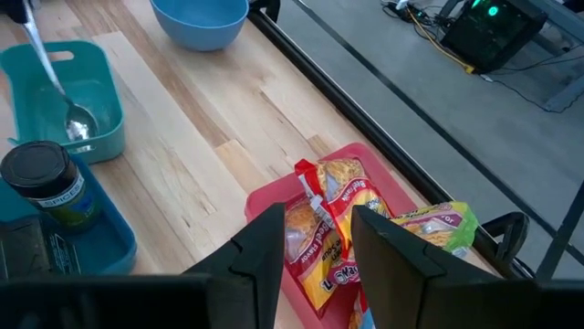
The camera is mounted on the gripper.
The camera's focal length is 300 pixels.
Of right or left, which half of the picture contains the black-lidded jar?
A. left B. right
A. left

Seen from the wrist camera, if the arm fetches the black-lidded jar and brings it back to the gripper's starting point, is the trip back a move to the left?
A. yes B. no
B. no

